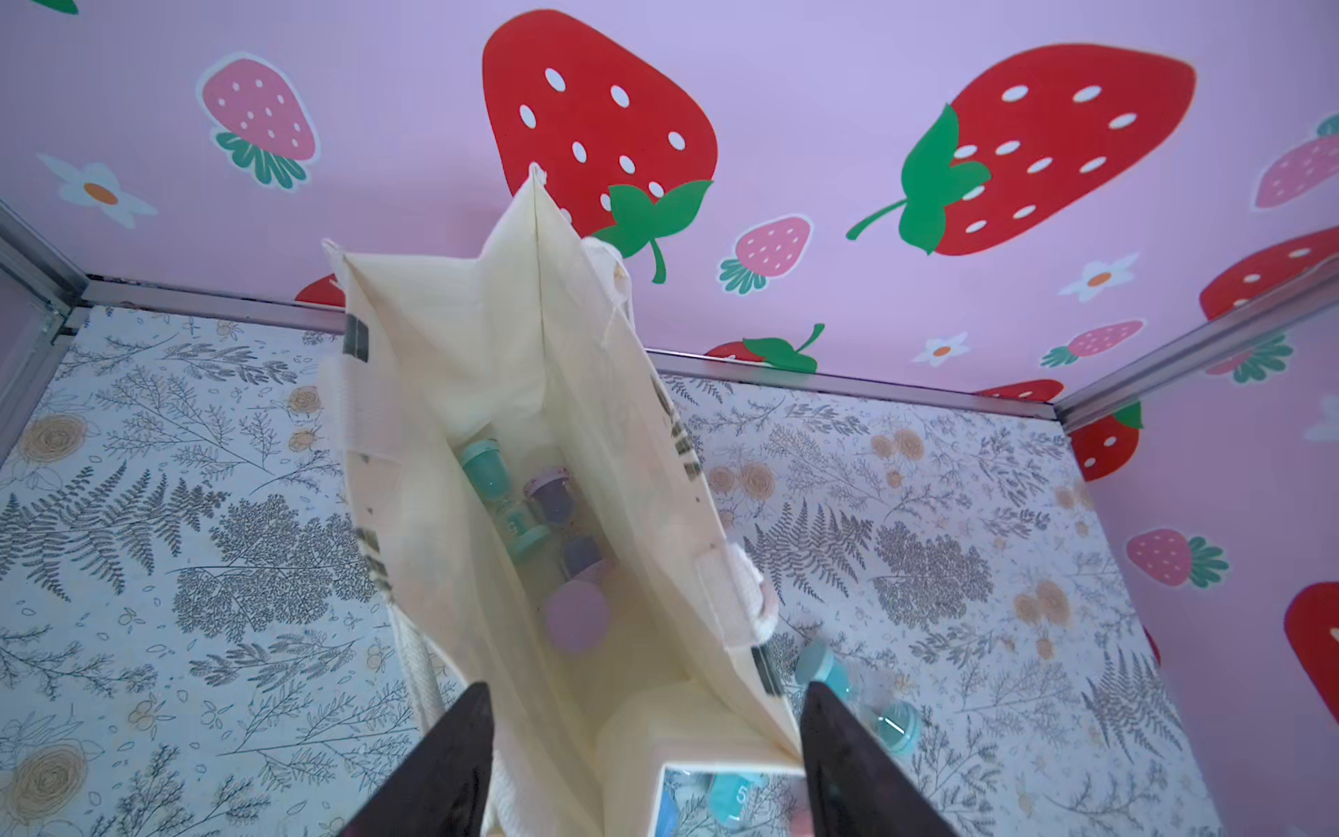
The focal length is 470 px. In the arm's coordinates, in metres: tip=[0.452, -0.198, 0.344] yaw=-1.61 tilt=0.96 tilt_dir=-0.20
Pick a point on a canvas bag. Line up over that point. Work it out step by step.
Canvas bag: pixel (495, 344)
Spot straight below the gripper: (563, 694)
Offset right in the image ≈ -0.068 m
Offset up in the image ≈ 0.184 m
Image right, in the arm's axes = (cos(yaw), sin(yaw)) = (cos(-1.61), sin(-1.61)) = (-0.039, -0.999)
Image up, in the arm's axes = (-sin(yaw), cos(yaw)) = (0.999, -0.039)
Move = offset right · image right + offset up · image up = -0.068 · (-0.039, -0.999) + 0.184 · (0.999, -0.039) = (0.186, 0.061) m
Goal = tip + move = (0.452, -0.198) + (0.186, 0.061) = (0.638, -0.137) m
Length of the move = √(0.186² + 0.061²) = 0.196 m
Lined up before moving (within 0.02 m)? 0.196 ≥ 0.02, so no
